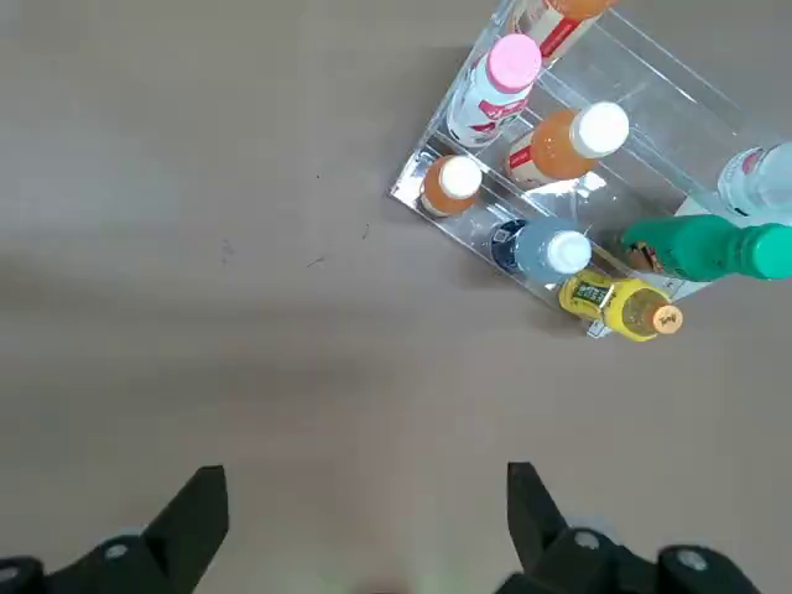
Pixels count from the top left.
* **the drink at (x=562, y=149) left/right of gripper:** right
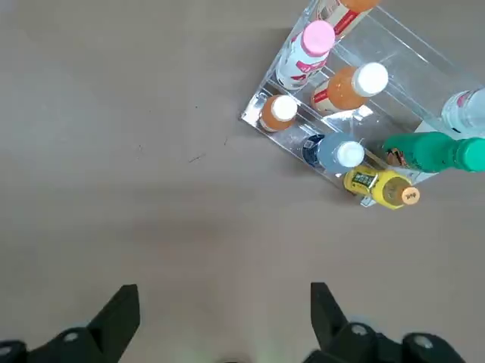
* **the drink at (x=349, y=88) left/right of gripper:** right
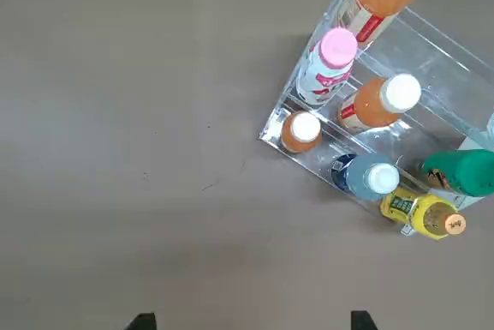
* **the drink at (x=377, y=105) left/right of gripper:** right
